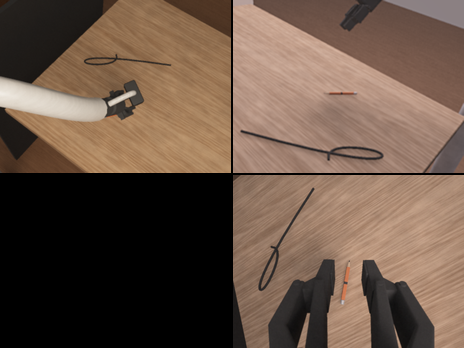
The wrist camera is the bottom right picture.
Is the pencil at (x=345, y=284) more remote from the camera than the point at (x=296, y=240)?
no
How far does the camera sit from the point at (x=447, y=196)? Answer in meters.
0.315
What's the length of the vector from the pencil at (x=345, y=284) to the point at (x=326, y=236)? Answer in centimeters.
14.6
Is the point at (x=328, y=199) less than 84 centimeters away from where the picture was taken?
yes
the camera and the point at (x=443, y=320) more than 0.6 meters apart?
no
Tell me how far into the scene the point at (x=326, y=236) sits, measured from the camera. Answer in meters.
0.372
